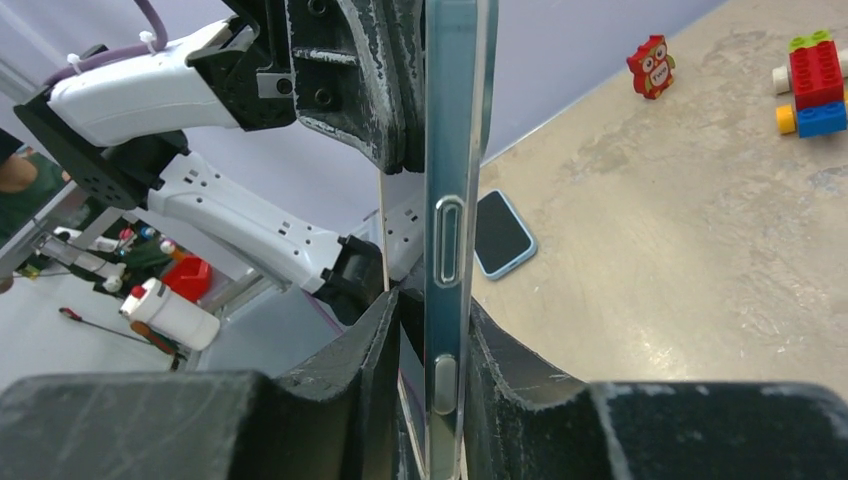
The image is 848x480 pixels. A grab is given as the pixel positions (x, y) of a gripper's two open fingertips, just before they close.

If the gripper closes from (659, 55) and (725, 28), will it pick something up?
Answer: No

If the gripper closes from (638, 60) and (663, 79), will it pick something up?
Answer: Yes

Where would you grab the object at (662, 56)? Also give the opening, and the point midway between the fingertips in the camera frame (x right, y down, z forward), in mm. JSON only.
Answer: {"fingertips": [[631, 87], [672, 47]], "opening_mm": 76, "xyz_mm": [286, -232, 559]}

